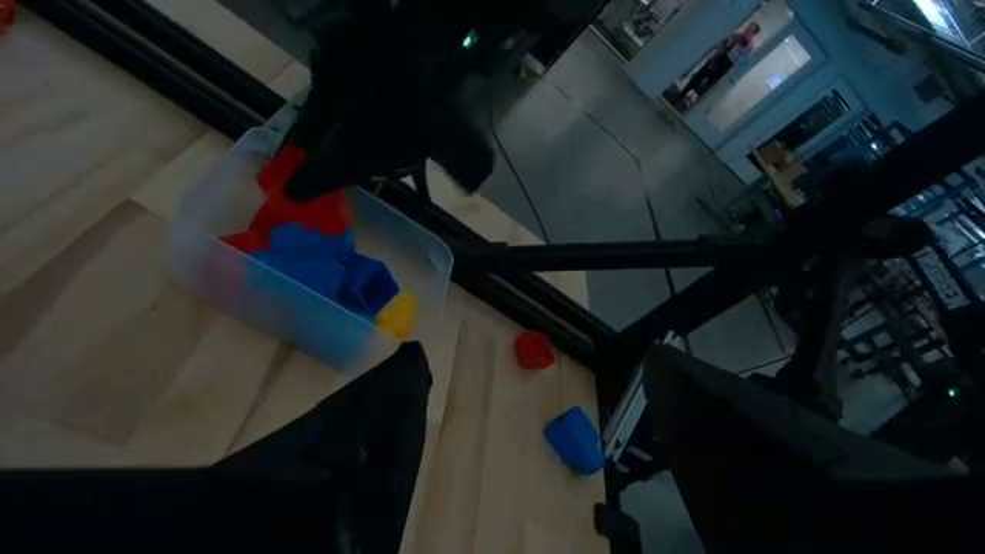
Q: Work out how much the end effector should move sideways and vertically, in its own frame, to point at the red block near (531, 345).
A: right by 0.026 m; down by 0.185 m
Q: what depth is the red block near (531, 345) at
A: about 0.521 m
